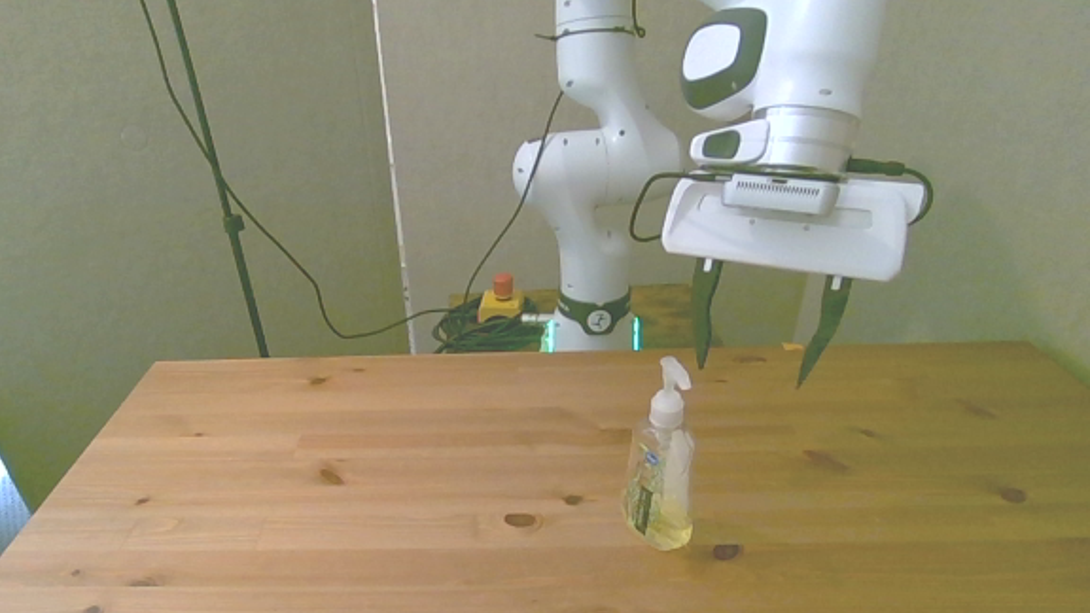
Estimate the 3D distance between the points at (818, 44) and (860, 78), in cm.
4.5
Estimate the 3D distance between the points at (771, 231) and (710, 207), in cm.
5.8
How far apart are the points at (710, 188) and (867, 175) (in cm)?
12.3
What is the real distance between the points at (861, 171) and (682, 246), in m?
0.15
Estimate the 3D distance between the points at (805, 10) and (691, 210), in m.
0.17
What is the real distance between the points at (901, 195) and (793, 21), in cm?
16.3
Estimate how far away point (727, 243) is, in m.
0.65
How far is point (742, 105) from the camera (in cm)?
65.8
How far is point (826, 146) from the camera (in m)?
0.59
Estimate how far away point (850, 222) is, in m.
0.60
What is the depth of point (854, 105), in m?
0.59
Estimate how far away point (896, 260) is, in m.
0.59
